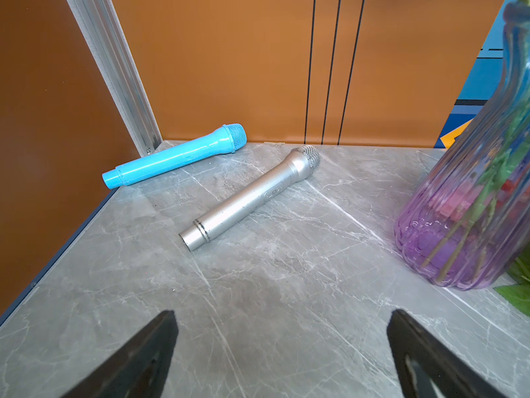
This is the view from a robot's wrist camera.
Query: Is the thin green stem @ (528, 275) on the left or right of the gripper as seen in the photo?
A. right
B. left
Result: A.
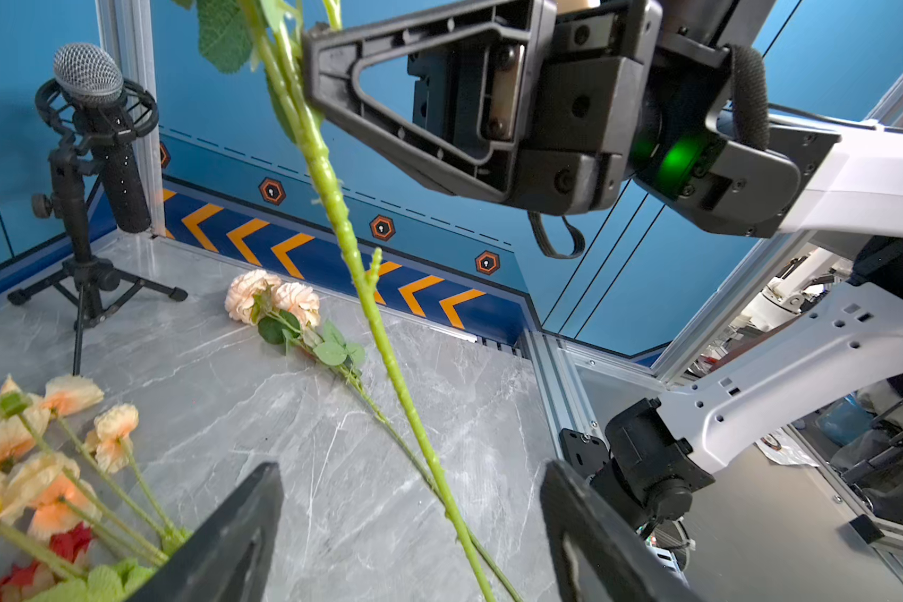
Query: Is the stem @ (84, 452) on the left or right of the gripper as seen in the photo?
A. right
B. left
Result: B.
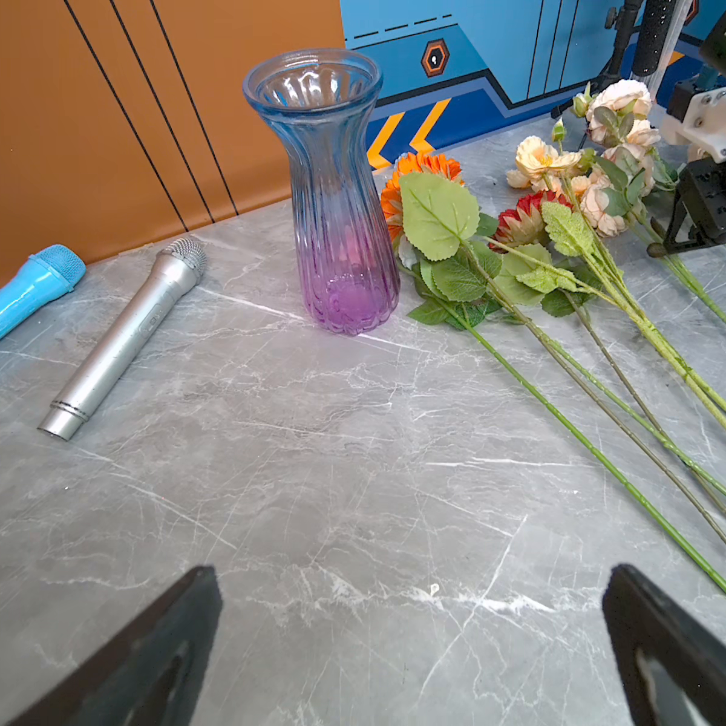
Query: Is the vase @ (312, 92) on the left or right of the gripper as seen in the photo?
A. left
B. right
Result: A.
